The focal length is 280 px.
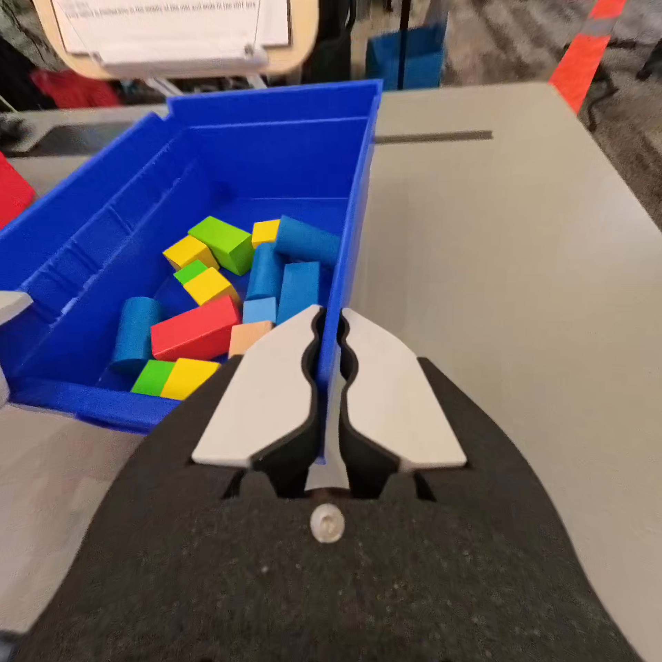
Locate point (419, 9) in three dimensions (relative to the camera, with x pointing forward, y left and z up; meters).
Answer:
(2.772, -0.879, 3.209)

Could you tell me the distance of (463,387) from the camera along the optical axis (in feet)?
0.795

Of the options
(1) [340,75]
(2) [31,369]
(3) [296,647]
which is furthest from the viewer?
(1) [340,75]

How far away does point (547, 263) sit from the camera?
0.984 feet

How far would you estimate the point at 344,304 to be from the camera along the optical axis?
15.1 cm

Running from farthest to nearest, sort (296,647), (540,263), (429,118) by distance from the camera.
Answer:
(429,118), (540,263), (296,647)

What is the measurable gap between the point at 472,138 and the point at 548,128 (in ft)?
0.378

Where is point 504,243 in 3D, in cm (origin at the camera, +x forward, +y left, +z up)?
(31.8, -19.9, 10.1)

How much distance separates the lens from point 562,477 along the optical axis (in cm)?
20.5

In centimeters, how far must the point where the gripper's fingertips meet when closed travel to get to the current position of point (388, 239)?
22.8

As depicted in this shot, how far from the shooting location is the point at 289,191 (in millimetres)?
324

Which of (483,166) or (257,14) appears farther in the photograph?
(483,166)

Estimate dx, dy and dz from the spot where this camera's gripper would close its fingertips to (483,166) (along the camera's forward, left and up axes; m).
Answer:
(0.247, -0.215, 0.222)

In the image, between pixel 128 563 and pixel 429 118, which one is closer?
pixel 128 563

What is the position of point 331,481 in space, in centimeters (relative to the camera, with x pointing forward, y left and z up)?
(21.4, 0.0, -11.6)

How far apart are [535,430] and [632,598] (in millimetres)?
102

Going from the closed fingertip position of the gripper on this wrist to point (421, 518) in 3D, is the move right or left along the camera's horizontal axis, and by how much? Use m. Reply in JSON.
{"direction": "right", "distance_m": 0.017}

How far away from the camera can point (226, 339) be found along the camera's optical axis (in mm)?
207

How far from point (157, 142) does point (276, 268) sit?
17.3 centimetres

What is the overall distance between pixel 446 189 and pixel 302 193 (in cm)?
19.7

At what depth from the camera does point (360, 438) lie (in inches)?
2.69

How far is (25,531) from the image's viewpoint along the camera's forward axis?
0.213m

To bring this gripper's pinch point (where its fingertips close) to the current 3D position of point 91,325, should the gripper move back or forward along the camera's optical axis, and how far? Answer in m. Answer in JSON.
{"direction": "forward", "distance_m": 0.067}

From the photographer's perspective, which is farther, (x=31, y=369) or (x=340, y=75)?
(x=340, y=75)

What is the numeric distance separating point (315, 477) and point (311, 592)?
0.190m

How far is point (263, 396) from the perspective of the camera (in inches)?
3.12

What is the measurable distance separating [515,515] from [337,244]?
216 mm
